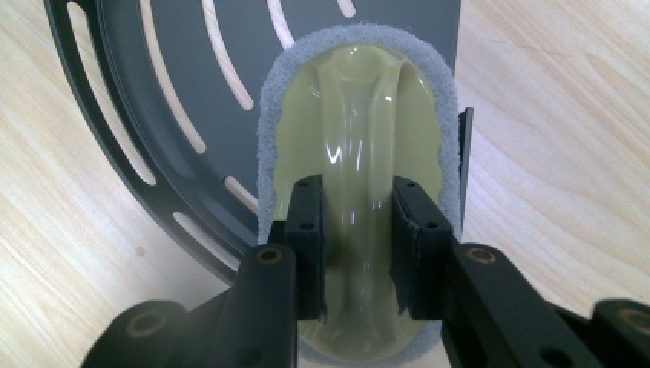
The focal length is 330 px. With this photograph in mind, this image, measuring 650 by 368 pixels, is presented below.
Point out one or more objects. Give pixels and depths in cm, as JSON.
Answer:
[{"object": "pale green glossy handle", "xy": [361, 146], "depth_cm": 9.1}]

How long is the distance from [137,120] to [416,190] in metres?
0.188

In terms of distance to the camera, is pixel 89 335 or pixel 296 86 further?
pixel 89 335

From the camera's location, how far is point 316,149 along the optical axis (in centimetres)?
11.2

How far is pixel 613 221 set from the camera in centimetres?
18.8

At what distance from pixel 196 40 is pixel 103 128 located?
0.246ft

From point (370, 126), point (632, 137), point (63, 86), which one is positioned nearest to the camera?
point (370, 126)

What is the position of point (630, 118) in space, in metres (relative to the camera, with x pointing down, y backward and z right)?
(-0.036, -0.183, 0.170)

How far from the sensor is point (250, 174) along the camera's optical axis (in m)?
0.206

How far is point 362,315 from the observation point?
0.306 feet

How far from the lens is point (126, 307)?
222mm

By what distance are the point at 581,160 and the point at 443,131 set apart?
0.405 feet

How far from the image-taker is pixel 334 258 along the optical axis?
0.093 meters

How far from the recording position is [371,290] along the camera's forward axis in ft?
0.304

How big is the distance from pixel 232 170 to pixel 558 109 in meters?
0.194

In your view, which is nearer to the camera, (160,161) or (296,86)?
(296,86)

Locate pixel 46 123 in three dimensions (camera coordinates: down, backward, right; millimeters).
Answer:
(-40, -221, -186)

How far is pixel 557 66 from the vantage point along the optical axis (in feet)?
0.607
